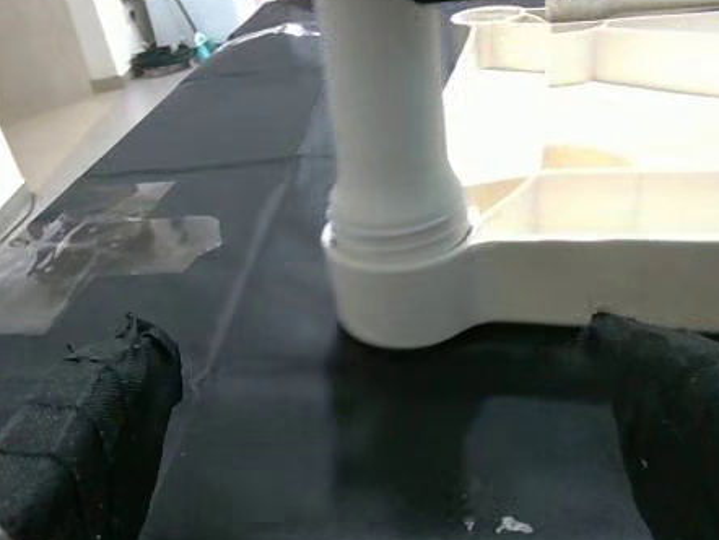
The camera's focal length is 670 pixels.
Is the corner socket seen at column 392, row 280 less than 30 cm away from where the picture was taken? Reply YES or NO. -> YES
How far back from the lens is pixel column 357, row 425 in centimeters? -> Approx. 23.0 cm
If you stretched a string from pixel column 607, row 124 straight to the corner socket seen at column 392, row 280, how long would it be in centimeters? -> Approx. 20.5 cm
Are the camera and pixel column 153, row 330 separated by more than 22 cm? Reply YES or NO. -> NO
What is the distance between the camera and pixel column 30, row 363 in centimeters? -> Approx. 28.3 cm
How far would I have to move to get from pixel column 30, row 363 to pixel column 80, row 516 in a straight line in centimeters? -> Approx. 24.6 cm
